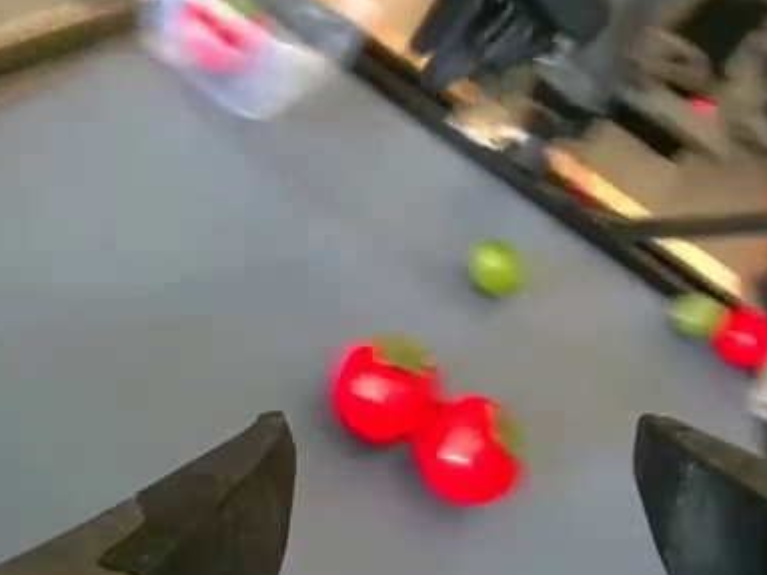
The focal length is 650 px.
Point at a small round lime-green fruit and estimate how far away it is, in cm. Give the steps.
Pixel: (495, 269)
Edges: (496, 241), (496, 297)
Span in the image = 297 − 241 = 56 px
Physical span ≈ 4.9 cm
Distance = focal length × physical span ÷ span in the image = 650 × 4.9 ÷ 56 = 56.9 cm
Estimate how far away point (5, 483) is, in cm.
30.2
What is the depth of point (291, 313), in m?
0.45
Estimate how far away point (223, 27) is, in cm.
52.7
